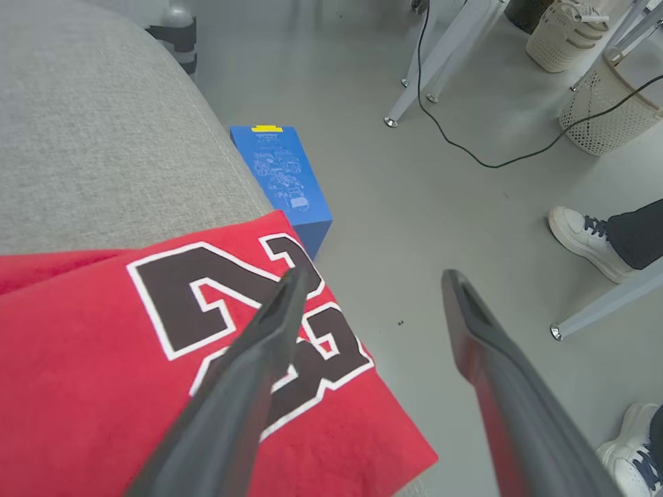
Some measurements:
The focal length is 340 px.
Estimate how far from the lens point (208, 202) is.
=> Looks like 23.5 centimeters.
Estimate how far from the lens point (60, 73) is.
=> Looks like 24.0 centimeters.
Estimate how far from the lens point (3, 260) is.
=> Looks like 16.3 centimeters.
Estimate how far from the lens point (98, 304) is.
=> Looks like 15.7 centimeters.
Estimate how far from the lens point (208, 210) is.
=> Looks like 23.1 centimeters.
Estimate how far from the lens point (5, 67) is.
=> Looks like 22.3 centimeters.
